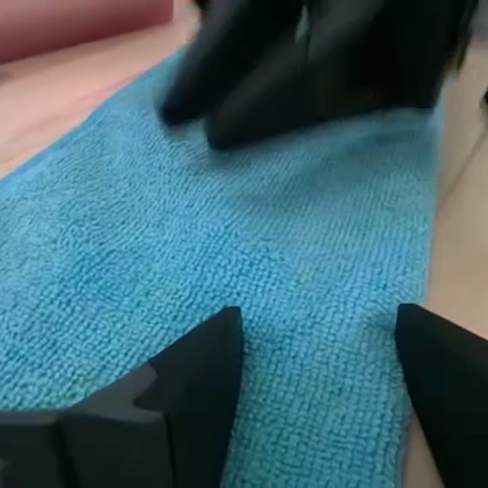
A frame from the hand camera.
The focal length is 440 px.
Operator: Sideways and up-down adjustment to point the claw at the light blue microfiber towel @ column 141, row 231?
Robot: left by 53mm / up by 13mm
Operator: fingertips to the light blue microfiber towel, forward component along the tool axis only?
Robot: 36mm
